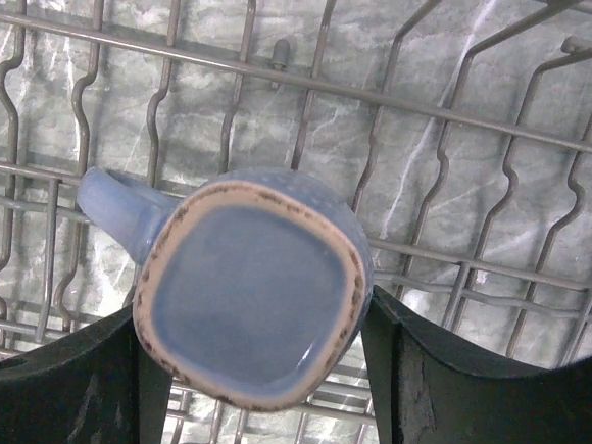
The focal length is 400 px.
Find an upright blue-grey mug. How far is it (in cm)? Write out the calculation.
Position in the image: (251, 291)
Endpoints: (225, 174), (225, 401)
Apparent size = 401 - 174 = 227 px
Actual size ~ 5.1 cm
Depth = focal length * actual size / apparent size = 400 * 5.1 / 227 = 9.0 cm
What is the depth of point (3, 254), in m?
0.177
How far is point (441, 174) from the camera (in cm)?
17.1
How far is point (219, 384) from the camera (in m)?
0.088
